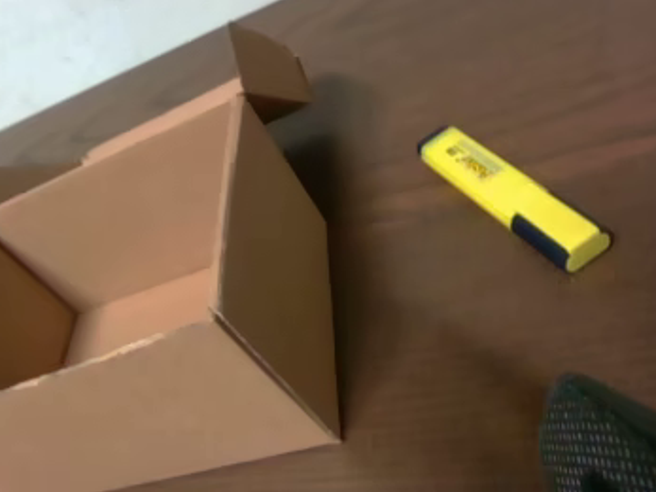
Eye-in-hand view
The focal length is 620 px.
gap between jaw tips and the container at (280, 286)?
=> That's about 163 millimeters.
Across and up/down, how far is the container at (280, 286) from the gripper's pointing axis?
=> It's 14 millimeters to the right and 69 millimeters down in the gripper's frame.
